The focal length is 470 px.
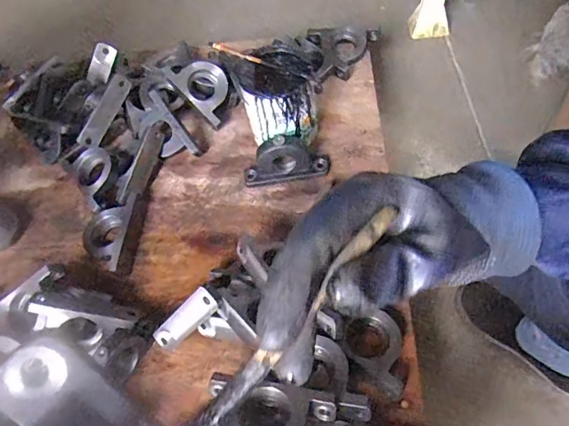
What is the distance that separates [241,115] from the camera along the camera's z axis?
93.9cm

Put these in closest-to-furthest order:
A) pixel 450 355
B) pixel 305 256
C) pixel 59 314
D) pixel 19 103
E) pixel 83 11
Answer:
pixel 305 256
pixel 59 314
pixel 450 355
pixel 19 103
pixel 83 11

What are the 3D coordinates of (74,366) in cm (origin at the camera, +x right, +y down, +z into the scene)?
(-9.9, 7.2, 22.0)

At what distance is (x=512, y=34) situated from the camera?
103.9cm

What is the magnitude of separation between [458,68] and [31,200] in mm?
948

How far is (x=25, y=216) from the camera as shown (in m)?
0.885

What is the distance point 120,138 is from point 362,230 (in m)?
0.815

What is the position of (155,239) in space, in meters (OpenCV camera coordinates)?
(-0.228, 0.047, 0.828)

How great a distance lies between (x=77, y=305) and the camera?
2.325 feet

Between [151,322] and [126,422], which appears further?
[151,322]

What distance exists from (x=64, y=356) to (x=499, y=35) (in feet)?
3.674

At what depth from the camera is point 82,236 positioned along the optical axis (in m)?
0.823

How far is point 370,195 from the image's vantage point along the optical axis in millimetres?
235

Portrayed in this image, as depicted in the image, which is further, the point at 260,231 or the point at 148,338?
the point at 260,231

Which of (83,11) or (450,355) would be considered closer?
(450,355)

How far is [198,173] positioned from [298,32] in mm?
682

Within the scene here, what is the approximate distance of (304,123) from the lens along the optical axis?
830 mm

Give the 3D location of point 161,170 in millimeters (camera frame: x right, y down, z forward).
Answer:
(-236, -82, 904)

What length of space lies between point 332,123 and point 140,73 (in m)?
0.414

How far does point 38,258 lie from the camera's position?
824mm

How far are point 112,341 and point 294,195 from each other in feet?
1.235

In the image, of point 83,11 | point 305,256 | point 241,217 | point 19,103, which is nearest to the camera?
point 305,256

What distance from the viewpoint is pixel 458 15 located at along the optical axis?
3.543 ft
